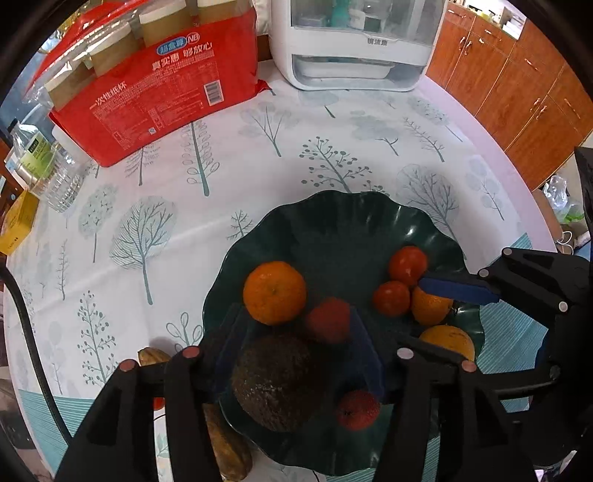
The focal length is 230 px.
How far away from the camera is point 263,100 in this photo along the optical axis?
11.11 inches

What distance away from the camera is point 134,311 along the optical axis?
0.591 feet

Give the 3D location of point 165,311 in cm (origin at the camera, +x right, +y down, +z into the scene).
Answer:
(-12.1, 5.6, 18.2)

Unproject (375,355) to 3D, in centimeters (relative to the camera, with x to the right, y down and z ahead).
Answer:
(3.1, 4.0, 7.8)

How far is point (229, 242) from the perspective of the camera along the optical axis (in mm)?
205

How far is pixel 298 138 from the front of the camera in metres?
0.250

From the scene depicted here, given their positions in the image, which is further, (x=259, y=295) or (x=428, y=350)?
(x=259, y=295)

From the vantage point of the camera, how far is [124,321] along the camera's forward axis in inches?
6.93

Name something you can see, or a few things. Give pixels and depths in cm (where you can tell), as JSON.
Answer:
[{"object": "big orange mandarin", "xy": [275, 292], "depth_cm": 15.0}, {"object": "rough red lychee-like fruit", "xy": [328, 319]}, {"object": "round table", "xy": [259, 156], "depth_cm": 24.0}, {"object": "dark brown rough-skinned round fruit", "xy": [274, 382], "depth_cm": 11.5}, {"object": "brown elongated fruit", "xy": [226, 445]}]

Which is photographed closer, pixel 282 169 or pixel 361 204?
pixel 361 204

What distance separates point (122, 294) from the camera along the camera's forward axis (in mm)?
185

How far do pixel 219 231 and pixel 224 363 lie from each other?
150 mm

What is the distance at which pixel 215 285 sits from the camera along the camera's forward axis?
16.4cm

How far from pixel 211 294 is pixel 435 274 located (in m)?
0.160

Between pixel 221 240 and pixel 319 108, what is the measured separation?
0.225m

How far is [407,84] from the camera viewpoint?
28.9 cm

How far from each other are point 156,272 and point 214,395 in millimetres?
169

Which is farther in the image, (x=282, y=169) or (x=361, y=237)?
(x=282, y=169)
